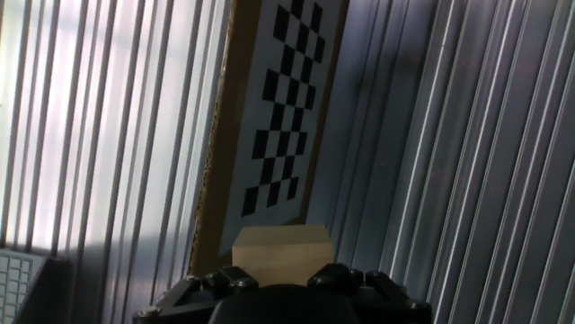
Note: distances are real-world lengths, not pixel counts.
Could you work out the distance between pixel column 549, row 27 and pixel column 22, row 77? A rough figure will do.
738 mm.
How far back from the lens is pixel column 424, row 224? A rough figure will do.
590 mm.
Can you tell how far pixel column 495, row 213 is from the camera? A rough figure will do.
584 mm.
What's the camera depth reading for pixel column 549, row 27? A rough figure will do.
551 mm.
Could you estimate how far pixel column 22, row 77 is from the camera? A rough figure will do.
583 mm.
